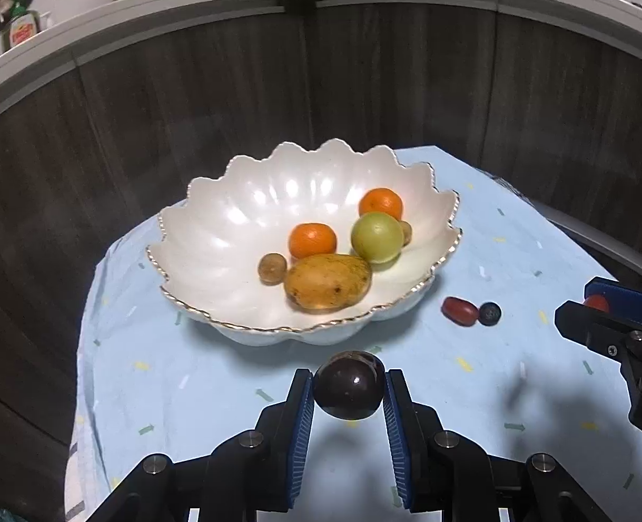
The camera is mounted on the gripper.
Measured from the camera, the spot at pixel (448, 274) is 29 cm away.
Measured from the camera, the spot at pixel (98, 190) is 39 cm away.
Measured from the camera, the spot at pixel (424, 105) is 50 cm away.
